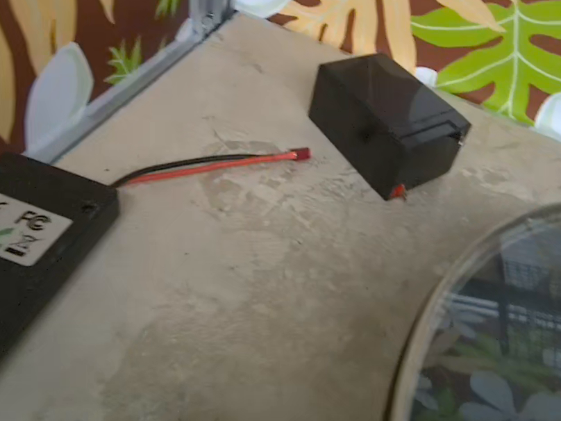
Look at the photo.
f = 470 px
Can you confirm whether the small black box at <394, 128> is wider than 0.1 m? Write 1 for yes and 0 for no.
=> 0
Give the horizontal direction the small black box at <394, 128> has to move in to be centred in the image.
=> left
